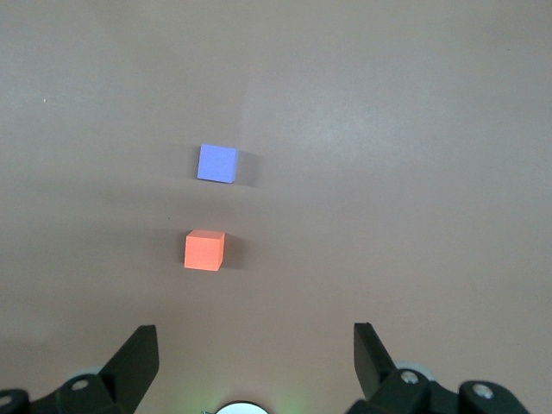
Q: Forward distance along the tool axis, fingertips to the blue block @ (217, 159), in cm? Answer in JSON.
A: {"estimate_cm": 43.0}
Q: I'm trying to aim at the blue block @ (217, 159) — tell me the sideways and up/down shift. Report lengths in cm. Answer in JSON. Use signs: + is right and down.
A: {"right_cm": -9.0, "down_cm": -9.5}
